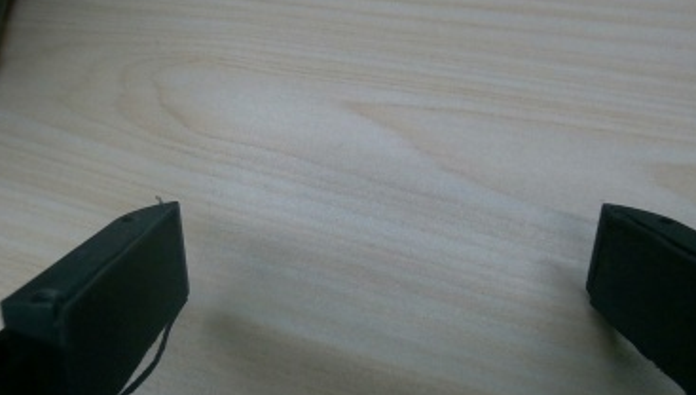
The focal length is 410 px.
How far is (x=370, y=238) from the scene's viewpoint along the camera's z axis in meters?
0.110

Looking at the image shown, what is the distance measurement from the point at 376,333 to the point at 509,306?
0.107ft

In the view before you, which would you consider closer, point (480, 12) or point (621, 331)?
point (621, 331)

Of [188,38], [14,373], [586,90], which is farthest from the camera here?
[188,38]

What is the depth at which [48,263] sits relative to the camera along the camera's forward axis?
116mm

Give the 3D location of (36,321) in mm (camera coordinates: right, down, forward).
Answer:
(-40, 16, 53)

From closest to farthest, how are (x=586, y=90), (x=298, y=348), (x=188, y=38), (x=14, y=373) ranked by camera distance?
(x=14, y=373), (x=298, y=348), (x=586, y=90), (x=188, y=38)

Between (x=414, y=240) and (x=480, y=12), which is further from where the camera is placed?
(x=480, y=12)

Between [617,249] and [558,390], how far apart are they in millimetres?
36

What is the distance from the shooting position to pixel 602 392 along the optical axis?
0.296ft

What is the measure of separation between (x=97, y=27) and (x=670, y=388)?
0.693 feet

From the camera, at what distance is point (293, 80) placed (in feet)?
0.452

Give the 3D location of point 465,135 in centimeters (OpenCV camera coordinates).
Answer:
(3.5, -1.8, 12.2)

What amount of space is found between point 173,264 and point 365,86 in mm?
83

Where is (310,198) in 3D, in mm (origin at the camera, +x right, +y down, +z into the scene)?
(-11, 0, 117)

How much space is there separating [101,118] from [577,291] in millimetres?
152

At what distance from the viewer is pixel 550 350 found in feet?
0.310

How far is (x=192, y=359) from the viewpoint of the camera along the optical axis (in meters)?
0.101

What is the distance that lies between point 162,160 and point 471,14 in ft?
0.381

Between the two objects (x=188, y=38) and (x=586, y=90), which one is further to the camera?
(x=188, y=38)

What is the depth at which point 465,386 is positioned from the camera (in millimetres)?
93

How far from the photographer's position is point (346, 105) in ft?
0.430

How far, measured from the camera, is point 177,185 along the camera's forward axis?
12.3 centimetres
